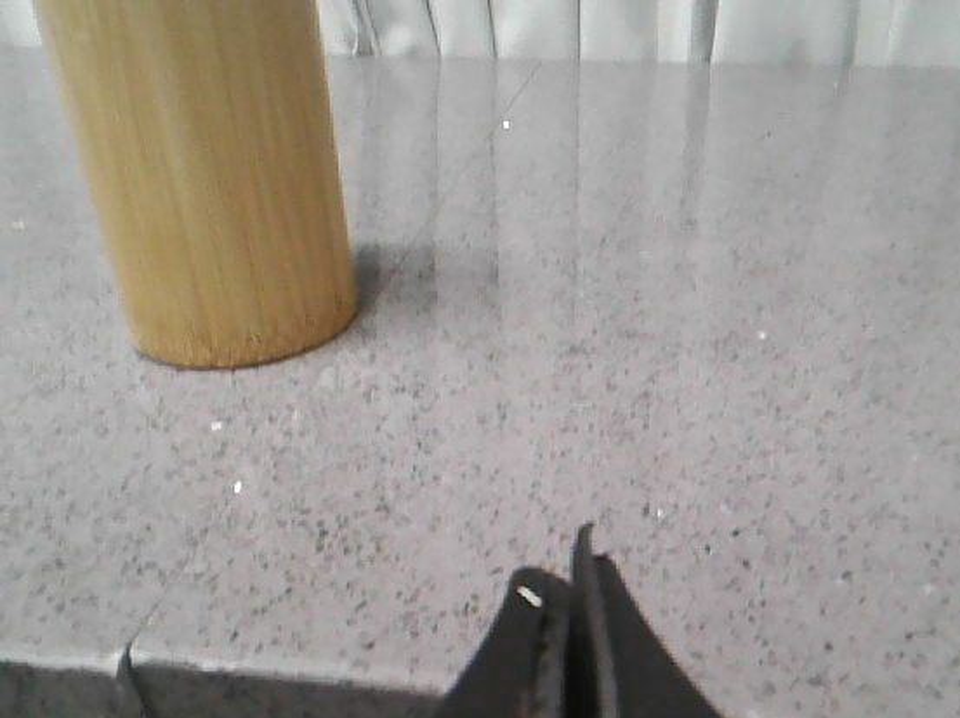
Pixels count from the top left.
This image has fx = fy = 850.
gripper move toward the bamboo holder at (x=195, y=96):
Left 10.5 cm; up 6.5 cm; forward 16.1 cm
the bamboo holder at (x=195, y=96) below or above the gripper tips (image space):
Above
